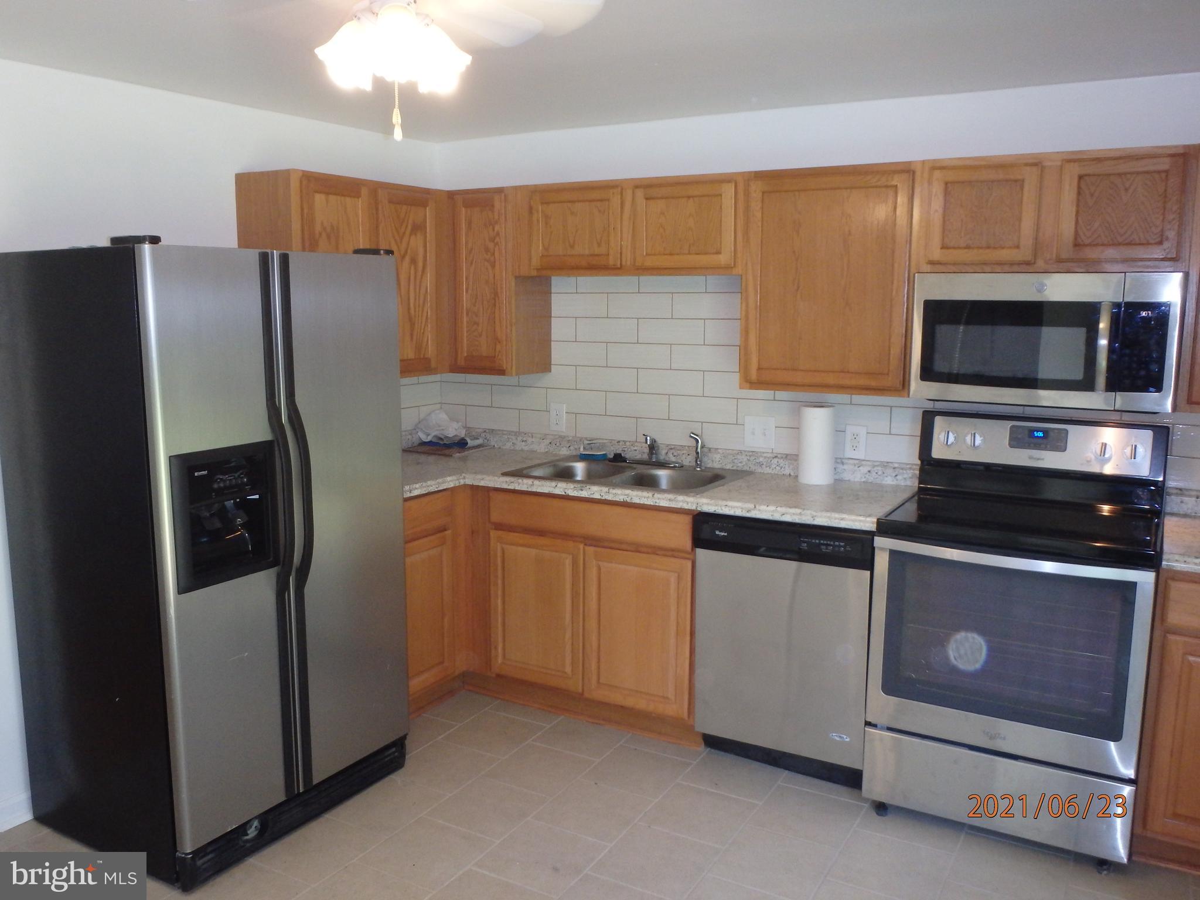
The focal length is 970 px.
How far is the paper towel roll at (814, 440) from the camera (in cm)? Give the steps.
Edge pixels: (816, 404), (816, 485)
Real span ≈ 30.3 cm
Span in pixels = 485 − 404 = 81 px
Depth = focal length × real span / span in pixels = 970 × 30.3 / 81 = 362.9 cm
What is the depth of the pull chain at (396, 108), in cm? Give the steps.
Edge pixels: (394, 81), (398, 141)
Real span ≈ 11.0 cm
Span in pixels = √((398 − 394)² + (141 − 81)²) = 60 px
Depth = focal length × real span / span in pixels = 970 × 11.0 / 60 = 177.8 cm
